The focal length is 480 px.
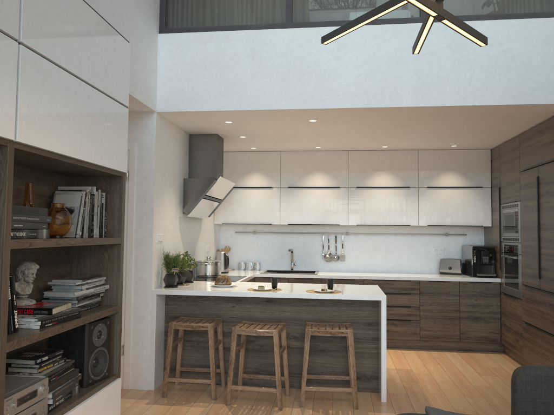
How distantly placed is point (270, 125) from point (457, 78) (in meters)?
1.75

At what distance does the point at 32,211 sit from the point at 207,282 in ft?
9.30

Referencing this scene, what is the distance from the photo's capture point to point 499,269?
5.56 m

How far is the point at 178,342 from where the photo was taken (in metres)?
4.14

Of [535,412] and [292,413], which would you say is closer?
[535,412]

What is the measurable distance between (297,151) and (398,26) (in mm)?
2408

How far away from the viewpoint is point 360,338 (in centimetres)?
411

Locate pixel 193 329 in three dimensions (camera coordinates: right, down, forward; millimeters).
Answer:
(-683, 998, 3923)

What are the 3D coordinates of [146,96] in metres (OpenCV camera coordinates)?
(-1.09, -0.92, 3.99)

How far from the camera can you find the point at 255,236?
6.47m

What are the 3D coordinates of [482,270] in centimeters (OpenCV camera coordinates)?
(242, 75, 566)

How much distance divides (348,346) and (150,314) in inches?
66.9

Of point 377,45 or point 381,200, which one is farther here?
point 381,200

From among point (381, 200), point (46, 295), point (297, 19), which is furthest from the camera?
point (381, 200)

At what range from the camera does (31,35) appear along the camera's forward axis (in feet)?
6.34

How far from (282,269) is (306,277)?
27.7 inches

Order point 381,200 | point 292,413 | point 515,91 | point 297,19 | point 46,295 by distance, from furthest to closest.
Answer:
1. point 381,200
2. point 297,19
3. point 515,91
4. point 292,413
5. point 46,295

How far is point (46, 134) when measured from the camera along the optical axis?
204 centimetres

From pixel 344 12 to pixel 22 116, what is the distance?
302 centimetres

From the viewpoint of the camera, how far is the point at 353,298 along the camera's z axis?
3920mm

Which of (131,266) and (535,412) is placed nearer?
(535,412)

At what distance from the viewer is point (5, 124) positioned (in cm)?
178

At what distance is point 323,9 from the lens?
163 inches
